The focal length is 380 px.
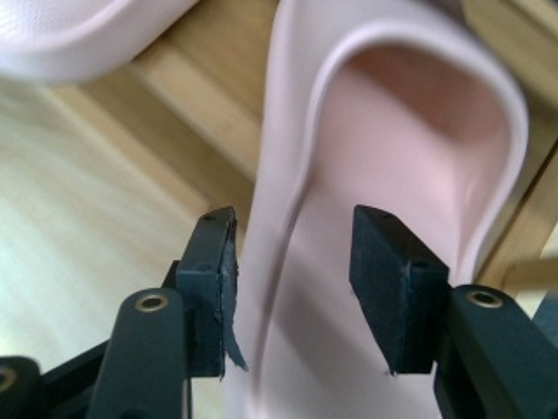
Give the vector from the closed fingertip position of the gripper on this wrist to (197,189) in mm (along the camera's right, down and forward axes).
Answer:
(-83, -26, 252)

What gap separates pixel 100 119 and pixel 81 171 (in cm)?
5.6

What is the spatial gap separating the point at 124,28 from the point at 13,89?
0.897 feet

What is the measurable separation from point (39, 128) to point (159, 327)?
14.55 inches

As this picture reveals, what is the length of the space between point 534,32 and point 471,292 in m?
0.275

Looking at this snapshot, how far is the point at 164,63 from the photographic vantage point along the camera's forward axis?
192 millimetres

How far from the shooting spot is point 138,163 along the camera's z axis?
1.178 ft

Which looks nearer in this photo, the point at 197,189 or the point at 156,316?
the point at 156,316

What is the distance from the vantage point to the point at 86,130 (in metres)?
0.359

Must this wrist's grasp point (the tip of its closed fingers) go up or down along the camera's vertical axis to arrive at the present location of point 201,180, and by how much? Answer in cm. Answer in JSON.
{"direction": "up", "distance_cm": 3.5}

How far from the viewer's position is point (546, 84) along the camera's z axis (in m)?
0.251

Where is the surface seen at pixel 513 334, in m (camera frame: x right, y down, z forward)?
(0.037, 0.020, 0.061)

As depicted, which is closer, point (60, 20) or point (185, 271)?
point (185, 271)

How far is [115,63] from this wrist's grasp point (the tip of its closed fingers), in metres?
0.120

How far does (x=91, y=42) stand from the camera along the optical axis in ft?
0.505

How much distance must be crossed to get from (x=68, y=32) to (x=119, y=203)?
8.65 inches

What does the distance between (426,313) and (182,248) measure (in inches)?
11.73

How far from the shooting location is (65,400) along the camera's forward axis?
59 mm

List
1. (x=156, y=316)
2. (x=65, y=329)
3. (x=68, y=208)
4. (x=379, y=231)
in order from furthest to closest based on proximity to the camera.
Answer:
(x=68, y=208) > (x=65, y=329) > (x=379, y=231) > (x=156, y=316)

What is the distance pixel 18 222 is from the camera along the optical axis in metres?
0.325

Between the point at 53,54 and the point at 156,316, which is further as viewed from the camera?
the point at 53,54

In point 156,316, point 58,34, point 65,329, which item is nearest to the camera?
point 156,316

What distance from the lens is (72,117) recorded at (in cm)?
35.9

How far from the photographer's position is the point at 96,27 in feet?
0.500

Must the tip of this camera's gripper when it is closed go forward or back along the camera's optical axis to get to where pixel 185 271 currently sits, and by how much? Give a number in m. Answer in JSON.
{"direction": "back", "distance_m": 0.039}

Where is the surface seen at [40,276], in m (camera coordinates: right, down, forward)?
(-0.206, 0.058, 0.317)

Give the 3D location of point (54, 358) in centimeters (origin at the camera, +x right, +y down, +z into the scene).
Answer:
(-18.5, 12.3, 30.4)
